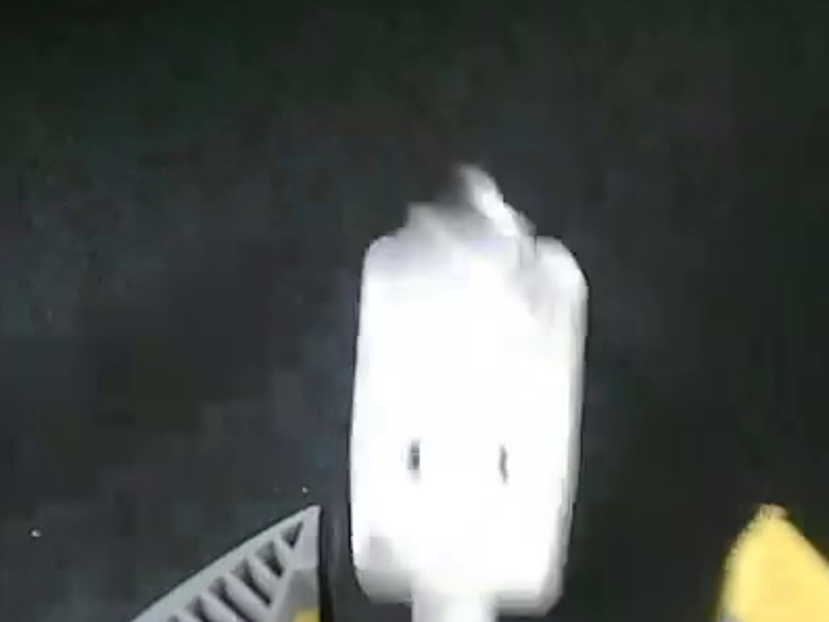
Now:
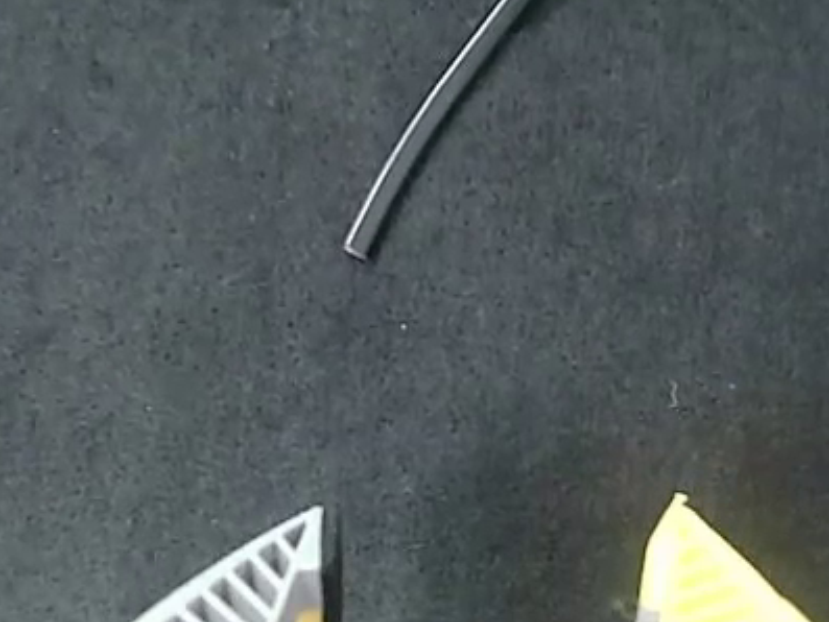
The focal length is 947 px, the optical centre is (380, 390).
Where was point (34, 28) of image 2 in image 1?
out of view
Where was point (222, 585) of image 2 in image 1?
on the gripper
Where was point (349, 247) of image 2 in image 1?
out of view
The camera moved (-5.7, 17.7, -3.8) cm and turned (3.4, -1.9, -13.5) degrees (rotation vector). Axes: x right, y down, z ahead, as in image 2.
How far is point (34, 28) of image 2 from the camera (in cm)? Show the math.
Match in image 1: out of view, so can't triangulate
Depth ≈ 17.9 cm
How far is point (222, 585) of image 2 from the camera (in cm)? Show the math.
Match in image 1: it moves with the camera, so can't triangulate
Depth ≈ 11.2 cm
